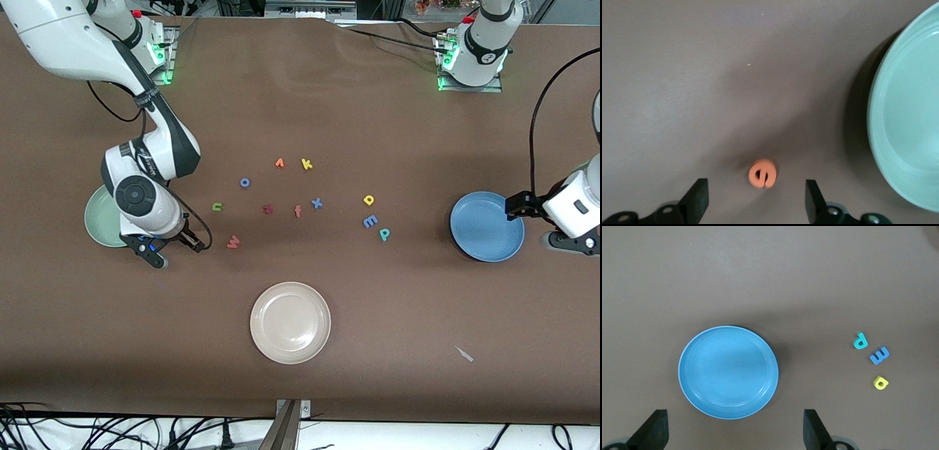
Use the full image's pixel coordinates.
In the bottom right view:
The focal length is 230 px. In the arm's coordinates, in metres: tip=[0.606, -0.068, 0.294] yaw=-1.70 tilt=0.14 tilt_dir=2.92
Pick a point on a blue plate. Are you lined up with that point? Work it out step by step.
Blue plate: at (728, 372)
Spot straight below the gripper: (747, 324)
Error right in the image ~ -0.043 m
Error up in the image ~ -0.097 m
Image right, in the arm's axes = (cos(yaw), sin(yaw)) = (cos(-1.70), sin(-1.70)) = (-0.129, -0.992)
Image up, in the arm's axes = (-sin(yaw), cos(yaw)) = (0.992, -0.129)
Move = error right * image right + error up * image up = -0.043 * (-0.129, -0.992) + (-0.097) * (0.992, -0.129) = (-0.091, 0.055) m
New position = tip + move = (0.606, -0.068) + (-0.091, 0.055) = (0.515, -0.013) m
Length of the move = sqrt((-0.091)**2 + 0.055**2) = 0.106 m
Lined up (within 0.02 m)? 0.106 >= 0.02, so no
